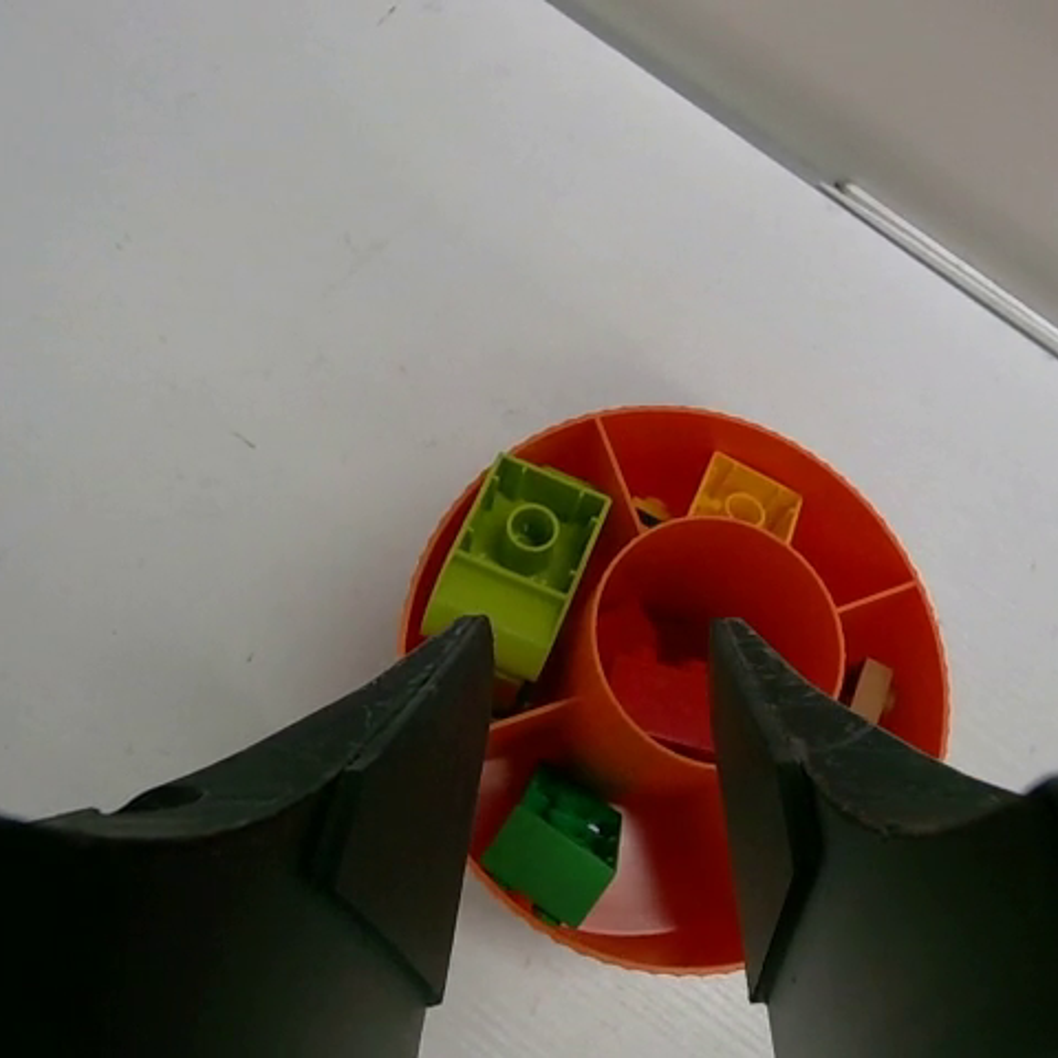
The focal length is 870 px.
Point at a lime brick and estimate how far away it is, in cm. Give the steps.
Location: (516, 563)
Opposite edges: (454, 542), (573, 594)
Size in the image = sqrt((573 - 454)^2 + (594 - 542)^2) = 130 px
Real size ≈ 3.2 cm
Distance from the camera = focal length * real size / size in the image = 870 * 3.2 / 130 = 21.4 cm
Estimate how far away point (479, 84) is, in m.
0.406
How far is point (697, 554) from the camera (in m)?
0.220
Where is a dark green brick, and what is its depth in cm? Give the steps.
Location: (558, 843)
Opposite edges: (510, 816), (609, 882)
Size in the image = sqrt((609 - 510)^2 + (882 - 816)^2) = 119 px
Real size ≈ 3.0 cm
Distance from the camera = focal length * real size / size in the image = 870 * 3.0 / 119 = 21.9 cm
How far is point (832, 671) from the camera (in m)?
0.204
